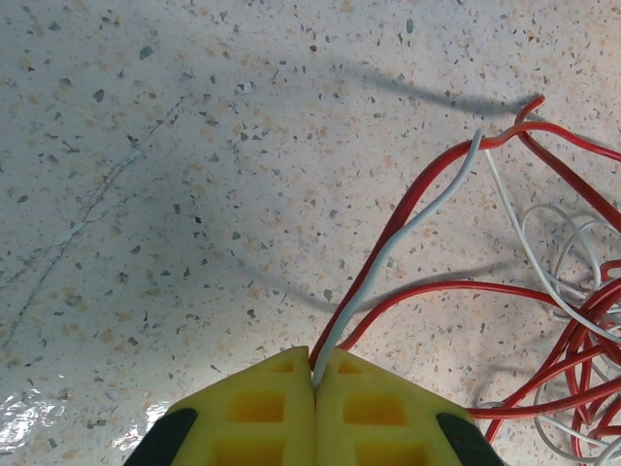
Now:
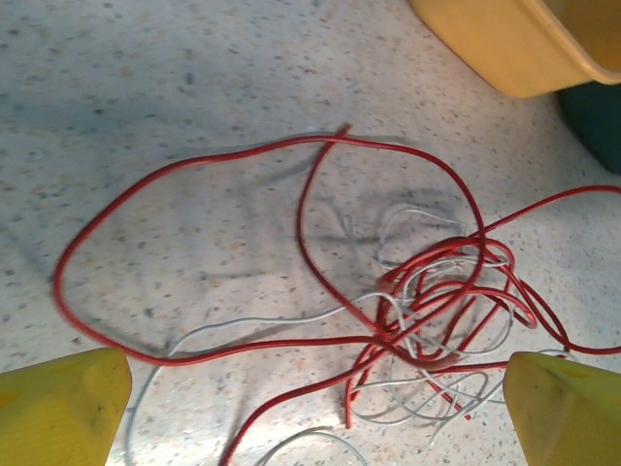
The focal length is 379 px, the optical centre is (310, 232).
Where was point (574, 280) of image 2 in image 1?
out of view
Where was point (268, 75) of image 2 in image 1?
[490, 36]
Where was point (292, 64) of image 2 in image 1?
[517, 27]
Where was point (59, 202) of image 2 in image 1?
[258, 147]
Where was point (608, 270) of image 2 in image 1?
out of view
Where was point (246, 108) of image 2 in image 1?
[463, 71]
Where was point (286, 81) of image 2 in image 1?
[508, 46]
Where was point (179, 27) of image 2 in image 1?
out of view
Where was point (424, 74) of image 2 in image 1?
out of view
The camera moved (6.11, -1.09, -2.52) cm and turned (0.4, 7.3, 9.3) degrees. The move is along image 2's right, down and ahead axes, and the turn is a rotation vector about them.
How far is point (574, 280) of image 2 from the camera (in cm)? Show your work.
Same point in image 1: out of view, so can't triangulate
Depth ≈ 29.9 cm
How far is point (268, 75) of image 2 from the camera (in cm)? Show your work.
Same point in image 1: (490, 36)
Lens distortion: small
With the camera's turn undone = (490, 36) rotated by (-0.4, -7.3, -9.3) degrees = (402, 27)
Parallax in x = 402 − 268 = 134 px
Pixels from centre = 402 − 310 = 92 px
Depth = (focal length × move right − pixels from centre × move ahead) ÷ parallax = (379 × 6.11 − 92 × (-2.52)) ÷ 134 = (2315.69 − (-231.84)) ÷ 134 = 2547.53 ÷ 134 = 19.0 cm
